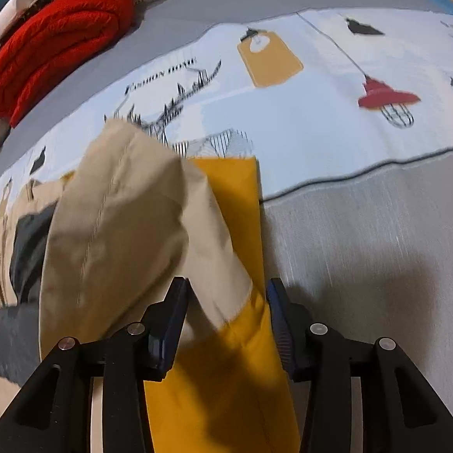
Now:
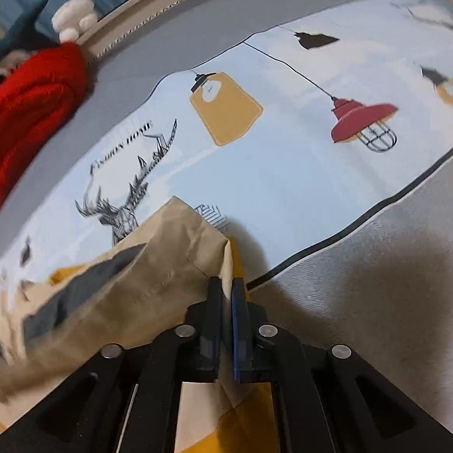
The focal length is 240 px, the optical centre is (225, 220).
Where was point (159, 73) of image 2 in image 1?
[210, 21]
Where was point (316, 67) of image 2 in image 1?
[358, 50]
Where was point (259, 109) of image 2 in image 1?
[300, 66]
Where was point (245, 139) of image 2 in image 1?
[282, 87]
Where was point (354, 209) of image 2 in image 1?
[365, 161]
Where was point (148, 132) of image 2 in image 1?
[191, 66]
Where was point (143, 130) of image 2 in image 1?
[186, 64]
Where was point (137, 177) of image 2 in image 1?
[173, 100]
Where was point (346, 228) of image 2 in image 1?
[354, 172]
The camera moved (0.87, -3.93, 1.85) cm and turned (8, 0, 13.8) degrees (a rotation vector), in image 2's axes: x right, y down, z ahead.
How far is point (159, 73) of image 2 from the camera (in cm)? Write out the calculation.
In image 1: (210, 21)
Lens distortion: too large to triangulate
Depth ≈ 34.7 cm
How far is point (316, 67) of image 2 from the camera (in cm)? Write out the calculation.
In image 1: (358, 50)
Lens distortion: too large to triangulate
Depth ≈ 20.5 cm
